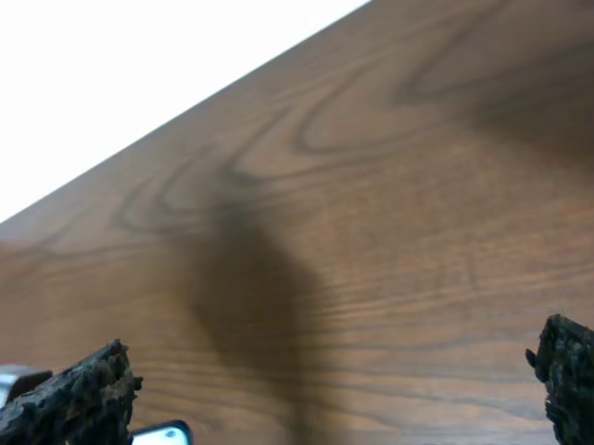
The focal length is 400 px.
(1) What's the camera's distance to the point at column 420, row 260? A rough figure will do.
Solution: 11in
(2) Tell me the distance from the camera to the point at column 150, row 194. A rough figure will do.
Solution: 20in
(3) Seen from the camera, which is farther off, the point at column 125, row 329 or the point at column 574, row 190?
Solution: the point at column 125, row 329
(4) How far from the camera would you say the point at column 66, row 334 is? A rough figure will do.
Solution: 22in
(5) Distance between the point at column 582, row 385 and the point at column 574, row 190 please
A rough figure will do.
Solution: 8in
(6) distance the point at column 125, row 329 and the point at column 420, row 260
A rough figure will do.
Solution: 14in
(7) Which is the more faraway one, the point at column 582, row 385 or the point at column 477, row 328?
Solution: the point at column 477, row 328
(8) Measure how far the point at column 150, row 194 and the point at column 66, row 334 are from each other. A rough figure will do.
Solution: 9in
